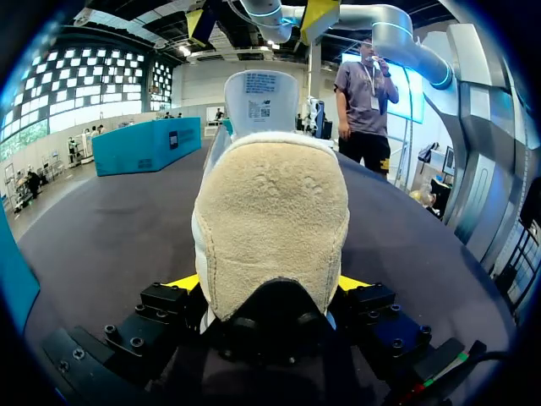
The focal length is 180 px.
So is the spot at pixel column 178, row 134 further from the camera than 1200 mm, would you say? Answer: no
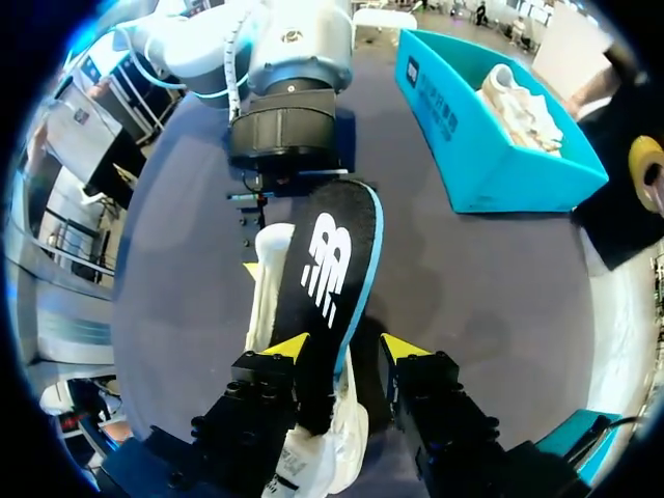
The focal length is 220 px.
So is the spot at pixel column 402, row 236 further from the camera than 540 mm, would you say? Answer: no
